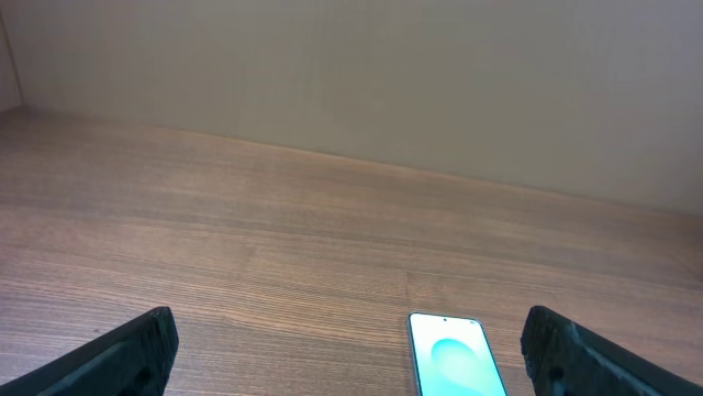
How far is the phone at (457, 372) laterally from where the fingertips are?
8.3 cm to the right or so.
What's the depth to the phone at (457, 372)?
Approximately 27.8 cm.
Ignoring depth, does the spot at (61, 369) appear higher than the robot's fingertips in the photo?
No.
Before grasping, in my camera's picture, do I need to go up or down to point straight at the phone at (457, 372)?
Camera frame says down.
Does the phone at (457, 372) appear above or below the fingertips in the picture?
The phone at (457, 372) appears below the fingertips in the picture.
